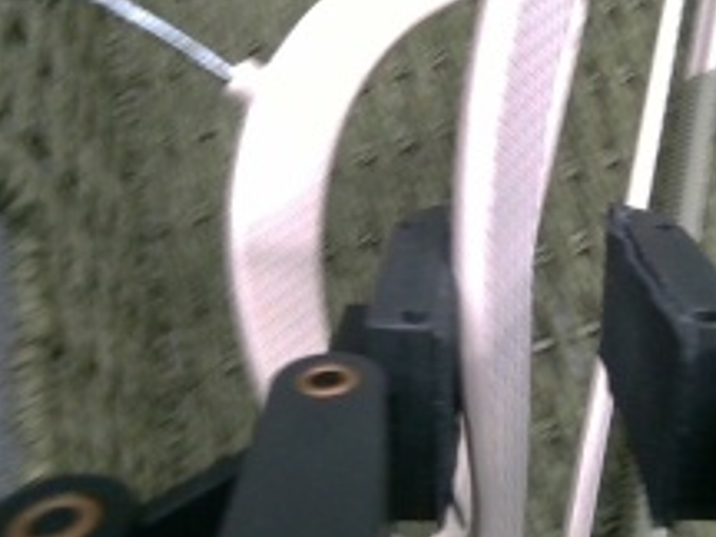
sensor-to-point (210, 187) distance: 9 inches
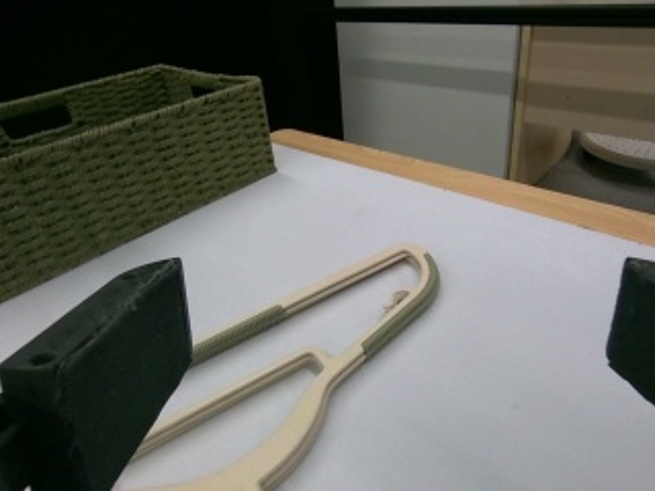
sensor-to-point (512, 193) distance: 20 inches
